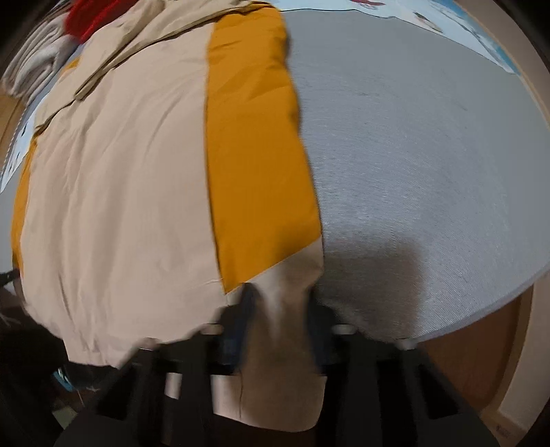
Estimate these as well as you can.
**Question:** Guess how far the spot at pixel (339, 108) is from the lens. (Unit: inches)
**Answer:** Roughly 5.6 in.

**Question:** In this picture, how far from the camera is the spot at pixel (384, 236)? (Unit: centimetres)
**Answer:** Roughly 12.8 cm from the viewpoint.

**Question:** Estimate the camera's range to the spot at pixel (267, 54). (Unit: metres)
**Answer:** 0.137 m.

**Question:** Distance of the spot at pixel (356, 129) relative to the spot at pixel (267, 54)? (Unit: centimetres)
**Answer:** ~10.4 cm

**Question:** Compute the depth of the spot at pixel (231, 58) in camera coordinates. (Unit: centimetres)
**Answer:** Depth: 14.7 cm.

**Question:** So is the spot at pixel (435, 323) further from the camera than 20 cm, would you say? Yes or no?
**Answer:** no

